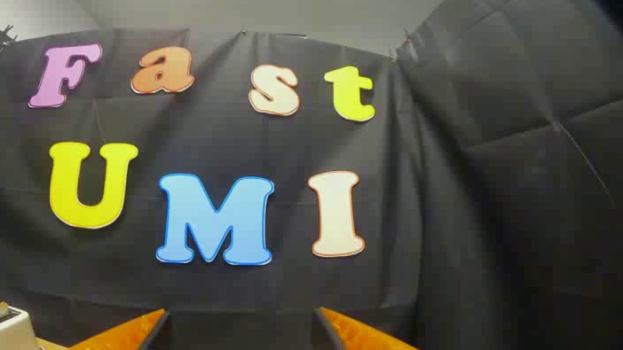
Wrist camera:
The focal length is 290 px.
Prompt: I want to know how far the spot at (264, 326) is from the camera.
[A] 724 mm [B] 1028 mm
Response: [A] 724 mm

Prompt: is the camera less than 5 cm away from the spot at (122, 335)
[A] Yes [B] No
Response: [B] No

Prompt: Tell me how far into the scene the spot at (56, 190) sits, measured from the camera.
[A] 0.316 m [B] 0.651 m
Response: [B] 0.651 m

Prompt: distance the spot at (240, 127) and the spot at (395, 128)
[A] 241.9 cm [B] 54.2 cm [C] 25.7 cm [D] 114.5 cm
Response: [B] 54.2 cm

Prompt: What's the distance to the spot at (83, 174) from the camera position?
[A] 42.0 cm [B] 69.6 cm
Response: [B] 69.6 cm

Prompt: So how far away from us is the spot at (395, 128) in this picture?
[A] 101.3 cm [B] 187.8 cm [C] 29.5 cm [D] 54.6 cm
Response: [A] 101.3 cm

